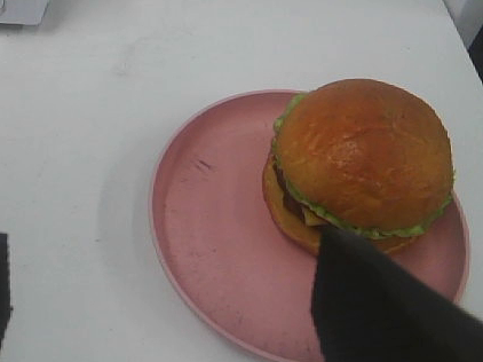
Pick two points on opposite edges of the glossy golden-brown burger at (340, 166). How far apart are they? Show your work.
Actual span ~ 11.6 cm
Endpoints: (264, 168), (452, 165)
Apparent span = sqrt((452 - 264)**2 + (168 - 165)**2) = 188 px
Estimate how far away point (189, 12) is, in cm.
56.3
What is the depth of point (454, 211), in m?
0.38
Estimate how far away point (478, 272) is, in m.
0.39
